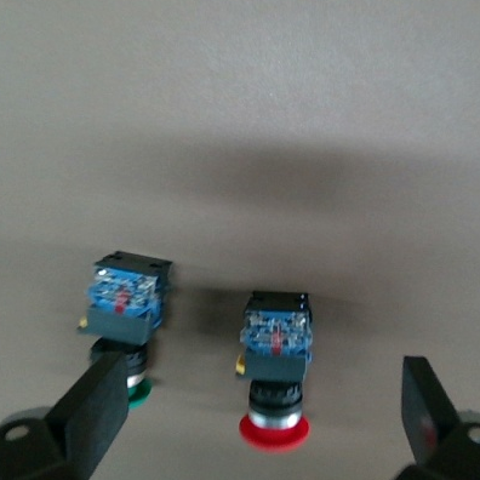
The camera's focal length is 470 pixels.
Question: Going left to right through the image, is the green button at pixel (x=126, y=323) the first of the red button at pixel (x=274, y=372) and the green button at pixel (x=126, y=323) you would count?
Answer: yes

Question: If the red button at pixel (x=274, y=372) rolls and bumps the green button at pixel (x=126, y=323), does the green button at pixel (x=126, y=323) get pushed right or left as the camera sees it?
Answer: left

